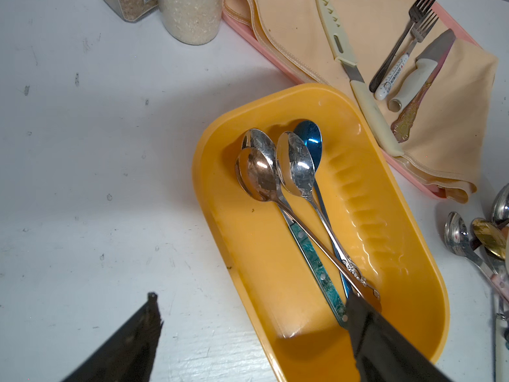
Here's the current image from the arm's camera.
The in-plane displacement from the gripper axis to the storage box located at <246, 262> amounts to 0.6 cm to the left and 7.7 cm down.
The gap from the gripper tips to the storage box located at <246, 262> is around 12.4 cm.
